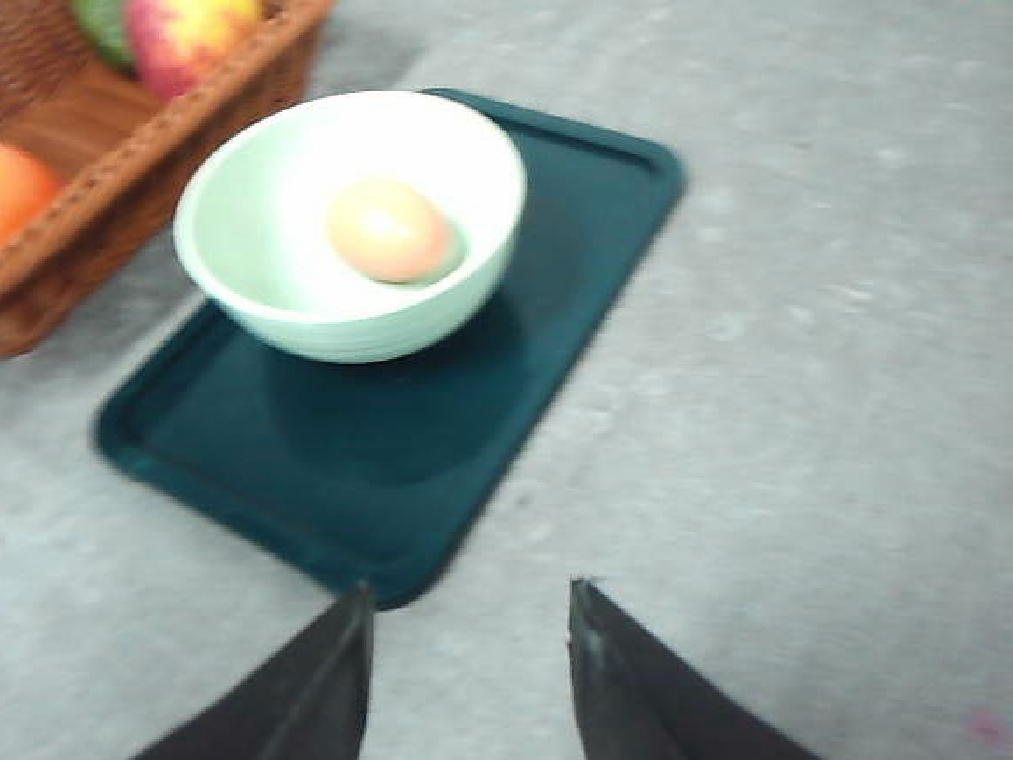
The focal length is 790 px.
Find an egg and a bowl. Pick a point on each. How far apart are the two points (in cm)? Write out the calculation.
Egg: pixel (389, 232), depth ~ 32.7 cm
Bowl: pixel (249, 223), depth ~ 33.8 cm
Difference across the image ~ 6.1 cm
Depth difference = 33.8 - 32.7 = 1.1 cm
Total distance = sqrt(difference across the image**2 + depth difference**2) = sqrt(6.1**2 + 1.1**2) = 6.2 cm
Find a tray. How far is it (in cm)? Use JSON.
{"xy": [357, 471], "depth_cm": 30.6}
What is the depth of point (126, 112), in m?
0.448
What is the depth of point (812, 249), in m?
0.354
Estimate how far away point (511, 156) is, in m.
0.310
